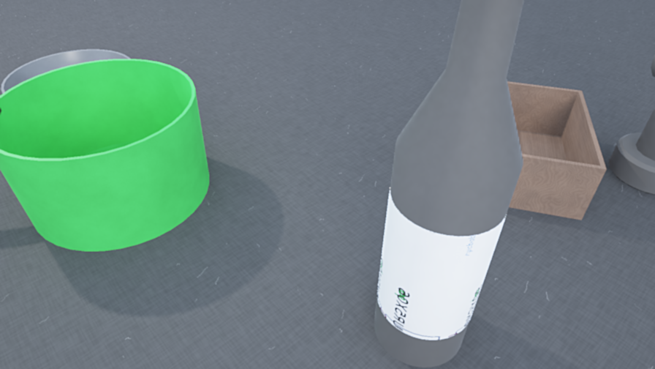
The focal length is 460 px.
The distance from the camera to the pot at 114,180 is 42 cm.
Weighing the surface at 306,333 against the surface at 441,324 for camera distance, the nearer is the surface at 441,324.
Seen from the camera, of the surface at 544,56 and the surface at 153,172 the further one is the surface at 544,56.
For the surface at 417,20 versus the surface at 98,147, closer to the camera is the surface at 98,147.
The picture puts the surface at 563,142 at a depth of 61 cm.
